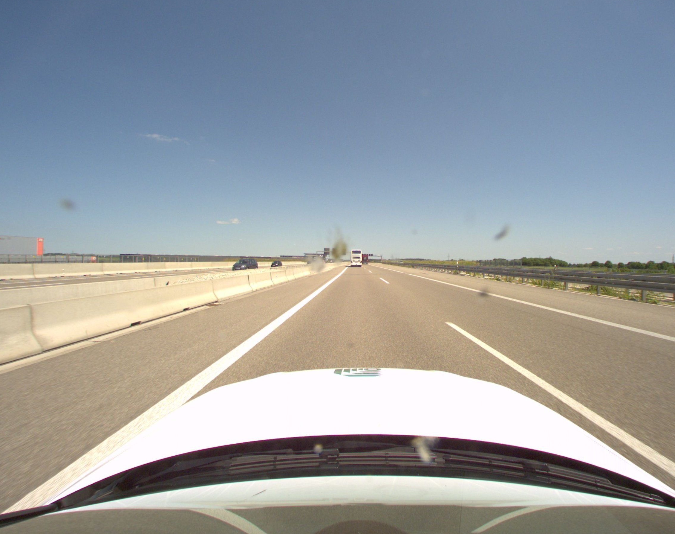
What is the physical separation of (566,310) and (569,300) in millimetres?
2744

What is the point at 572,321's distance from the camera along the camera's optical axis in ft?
22.4

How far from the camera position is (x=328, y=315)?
27.0ft

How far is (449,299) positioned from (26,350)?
37.0 feet

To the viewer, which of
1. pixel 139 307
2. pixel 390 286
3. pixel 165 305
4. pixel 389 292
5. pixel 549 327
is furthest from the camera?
pixel 390 286

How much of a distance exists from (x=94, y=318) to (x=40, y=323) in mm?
1004

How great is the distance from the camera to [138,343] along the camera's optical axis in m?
5.67

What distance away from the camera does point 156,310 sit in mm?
8117

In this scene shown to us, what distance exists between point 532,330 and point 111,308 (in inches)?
364

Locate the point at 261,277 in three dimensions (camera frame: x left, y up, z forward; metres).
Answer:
(4.21, -0.58, 16.65)

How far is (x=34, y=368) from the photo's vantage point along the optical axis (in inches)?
180

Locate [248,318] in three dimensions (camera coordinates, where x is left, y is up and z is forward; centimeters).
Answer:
(233, -135, 790)

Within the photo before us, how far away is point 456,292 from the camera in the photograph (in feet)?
44.1

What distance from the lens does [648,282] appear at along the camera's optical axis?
11.9 metres

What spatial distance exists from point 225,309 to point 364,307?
176 inches

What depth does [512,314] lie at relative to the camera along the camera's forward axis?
7.86 m

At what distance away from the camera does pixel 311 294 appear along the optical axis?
13.3 meters

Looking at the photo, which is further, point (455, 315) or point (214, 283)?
point (214, 283)

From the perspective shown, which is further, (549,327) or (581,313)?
(581,313)

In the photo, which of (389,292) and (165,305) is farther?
(389,292)

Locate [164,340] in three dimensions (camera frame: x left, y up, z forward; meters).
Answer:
(3.36, -1.42, 5.91)

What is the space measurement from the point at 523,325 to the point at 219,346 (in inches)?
254

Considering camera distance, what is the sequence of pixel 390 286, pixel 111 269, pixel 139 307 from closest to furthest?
1. pixel 139 307
2. pixel 390 286
3. pixel 111 269
